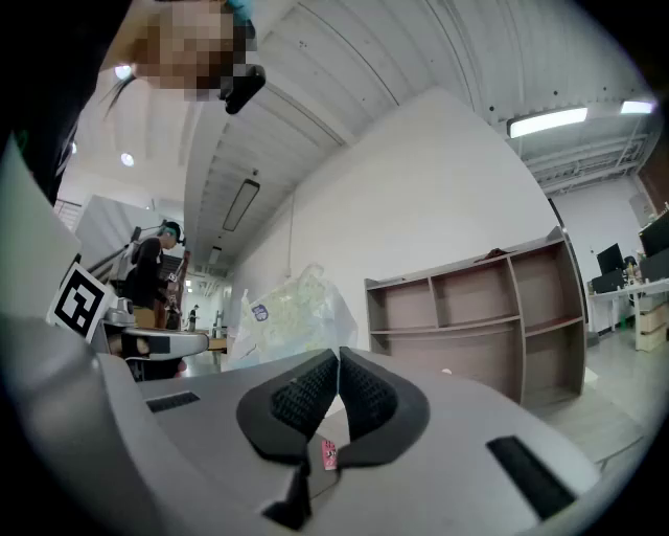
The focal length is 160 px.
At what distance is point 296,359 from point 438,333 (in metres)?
0.797

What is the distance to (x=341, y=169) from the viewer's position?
1428 millimetres

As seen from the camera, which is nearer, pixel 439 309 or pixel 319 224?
pixel 439 309

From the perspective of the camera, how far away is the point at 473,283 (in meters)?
0.586

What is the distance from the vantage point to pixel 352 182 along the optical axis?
1.264 m

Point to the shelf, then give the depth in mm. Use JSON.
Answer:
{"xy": [471, 305], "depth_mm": 573}

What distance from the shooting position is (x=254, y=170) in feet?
5.501

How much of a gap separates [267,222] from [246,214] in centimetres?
38.6

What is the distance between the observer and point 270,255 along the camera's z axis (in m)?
2.119

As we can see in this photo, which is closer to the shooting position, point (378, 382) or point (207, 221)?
point (378, 382)

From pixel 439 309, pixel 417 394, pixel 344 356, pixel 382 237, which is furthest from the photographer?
pixel 382 237

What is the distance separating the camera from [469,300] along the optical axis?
583 mm

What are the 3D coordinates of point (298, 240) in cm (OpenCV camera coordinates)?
(-41.1, -30.2, 166.6)

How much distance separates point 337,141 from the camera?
4.904 ft

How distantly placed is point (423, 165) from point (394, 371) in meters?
1.184

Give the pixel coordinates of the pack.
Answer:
(281, 313)

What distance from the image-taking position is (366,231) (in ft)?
3.484

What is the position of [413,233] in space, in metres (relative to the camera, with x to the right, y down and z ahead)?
(0.434, -0.194, 0.832)

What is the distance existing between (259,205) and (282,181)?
24.73 inches
